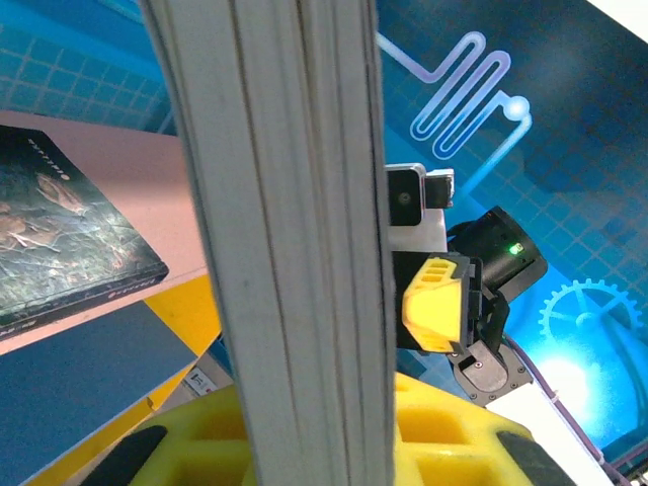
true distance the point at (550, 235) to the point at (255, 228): 74.6 cm
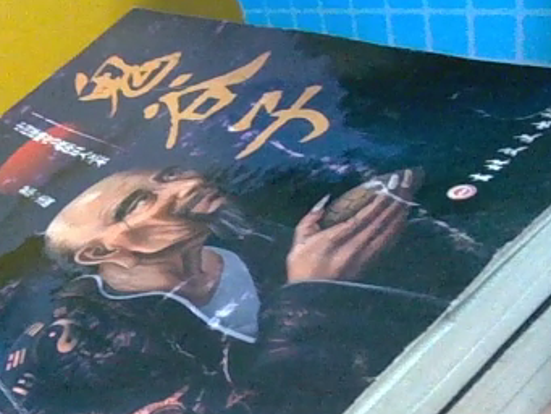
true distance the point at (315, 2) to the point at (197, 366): 52.2 cm
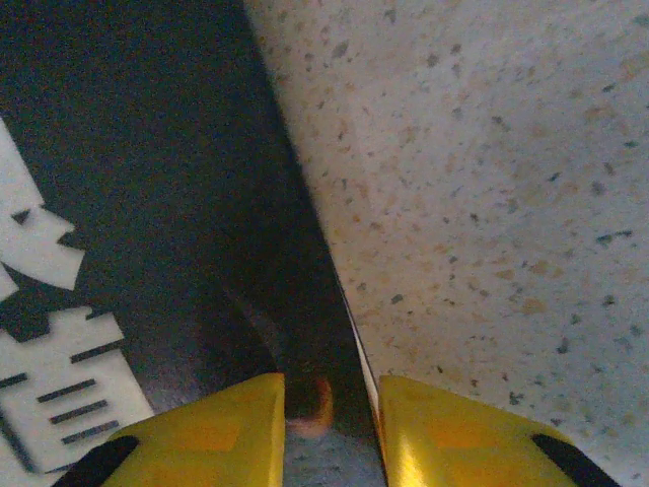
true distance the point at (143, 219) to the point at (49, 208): 2.9 cm
